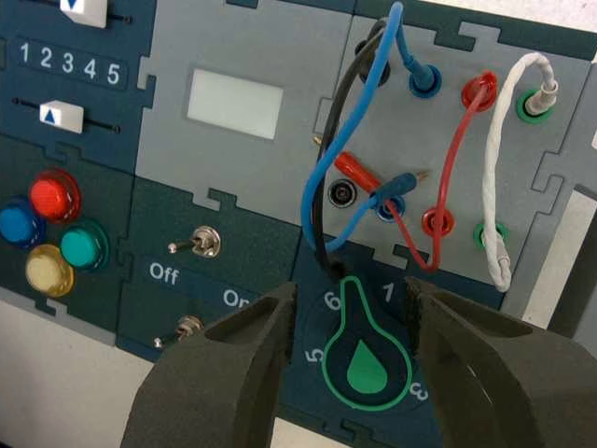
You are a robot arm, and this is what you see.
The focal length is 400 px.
pixel x=453, y=113–the green knob @ x=366, y=359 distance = 4.5 inches
pixel x=7, y=423 range from camera = 17.3 inches
pixel x=32, y=38 z distance from camera = 9.0 inches
real distance pixel x=202, y=58 to pixel x=32, y=38 = 4.2 inches
distance from camera to pixel x=453, y=113 = 6.5 inches
distance camera to pixel x=246, y=32 = 7.4 inches
direct distance pixel x=7, y=423–pixel x=472, y=78 = 21.3 inches
